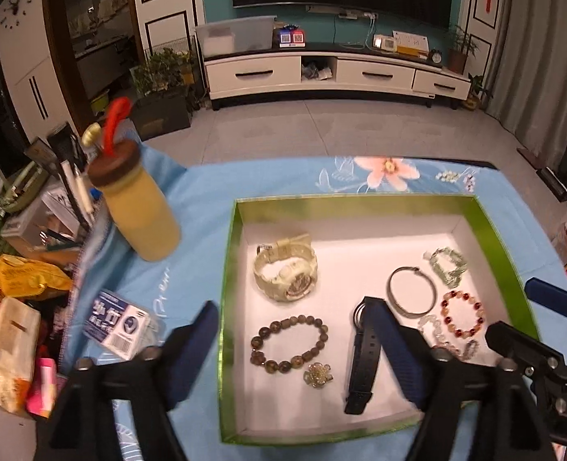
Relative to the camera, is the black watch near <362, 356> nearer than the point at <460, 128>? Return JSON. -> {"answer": true}
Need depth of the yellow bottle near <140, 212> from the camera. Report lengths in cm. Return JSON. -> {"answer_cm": 23.3}
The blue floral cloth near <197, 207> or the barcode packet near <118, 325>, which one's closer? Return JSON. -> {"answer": "barcode packet"}
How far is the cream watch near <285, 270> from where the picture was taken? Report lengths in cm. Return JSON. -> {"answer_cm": 22.0}
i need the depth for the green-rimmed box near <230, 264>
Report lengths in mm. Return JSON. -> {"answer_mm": 201}
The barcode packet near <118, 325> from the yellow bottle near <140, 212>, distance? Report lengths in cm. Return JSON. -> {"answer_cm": 11.9}
